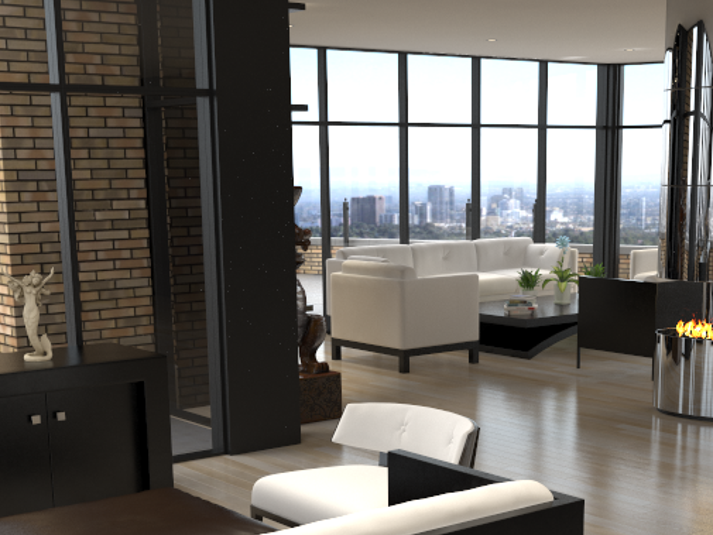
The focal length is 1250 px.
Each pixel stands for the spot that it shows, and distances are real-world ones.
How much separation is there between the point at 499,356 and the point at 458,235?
2.92 metres

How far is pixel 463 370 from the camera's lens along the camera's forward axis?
33.0 ft

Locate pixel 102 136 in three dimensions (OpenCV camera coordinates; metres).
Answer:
(-1.32, -0.67, 6.72)

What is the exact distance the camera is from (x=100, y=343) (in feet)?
21.5

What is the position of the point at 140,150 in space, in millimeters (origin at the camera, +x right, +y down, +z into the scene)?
(-1149, -613, 6850)

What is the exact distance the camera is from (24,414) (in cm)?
578

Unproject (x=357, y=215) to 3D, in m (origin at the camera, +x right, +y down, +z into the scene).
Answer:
(0.02, -0.51, 12.67)

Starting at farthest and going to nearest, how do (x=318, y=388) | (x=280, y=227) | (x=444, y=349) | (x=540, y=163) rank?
(x=540, y=163) > (x=444, y=349) > (x=318, y=388) > (x=280, y=227)

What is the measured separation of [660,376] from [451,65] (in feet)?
19.4

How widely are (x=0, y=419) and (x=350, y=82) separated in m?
7.42

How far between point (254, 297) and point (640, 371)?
3.94 m

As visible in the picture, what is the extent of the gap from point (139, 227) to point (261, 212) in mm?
727

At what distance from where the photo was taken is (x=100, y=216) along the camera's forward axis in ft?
22.1

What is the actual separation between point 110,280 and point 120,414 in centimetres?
97

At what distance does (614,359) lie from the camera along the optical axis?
34.5 ft

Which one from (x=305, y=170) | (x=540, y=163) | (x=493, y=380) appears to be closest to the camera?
(x=493, y=380)

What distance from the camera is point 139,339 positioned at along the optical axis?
6891mm

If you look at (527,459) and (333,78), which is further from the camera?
(333,78)

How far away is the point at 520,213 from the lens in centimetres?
1399

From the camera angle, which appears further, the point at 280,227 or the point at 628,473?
the point at 280,227

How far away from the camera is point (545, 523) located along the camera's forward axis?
3.21 meters

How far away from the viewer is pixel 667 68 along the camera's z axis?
805 cm

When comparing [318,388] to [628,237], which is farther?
[628,237]
